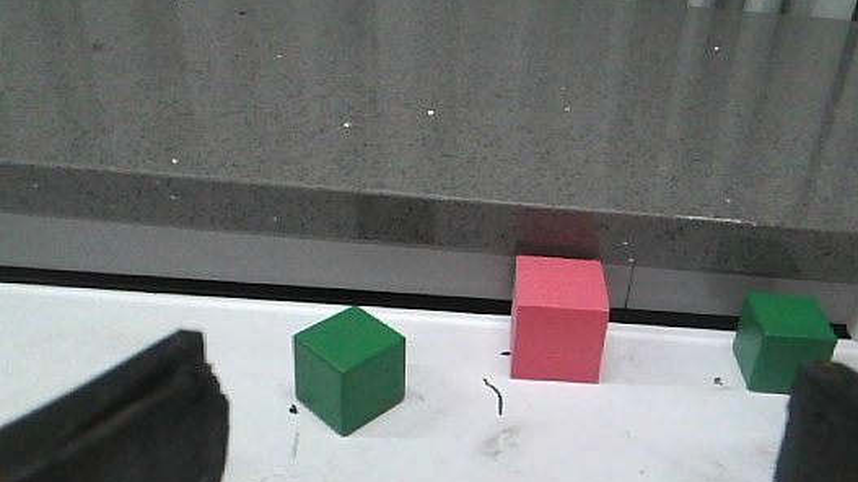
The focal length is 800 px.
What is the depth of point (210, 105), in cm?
63.8
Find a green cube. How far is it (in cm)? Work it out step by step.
Location: (349, 357)
Edges: (300, 398), (401, 335)
Apparent span = sqrt((401 - 300)^2 + (398 - 335)^2) = 119 px
True span: about 7.2 cm
Depth = focal length * true span / apparent span = 800 * 7.2 / 119 = 48.4 cm
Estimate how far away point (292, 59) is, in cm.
75.0
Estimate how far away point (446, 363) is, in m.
0.53
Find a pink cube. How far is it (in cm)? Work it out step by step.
Location: (559, 319)
Edges: (556, 379), (563, 260)
Apparent span = sqrt((563 - 556)^2 + (379 - 260)^2) = 119 px
True span: about 7.9 cm
Depth = focal length * true span / apparent span = 800 * 7.9 / 119 = 53.1 cm
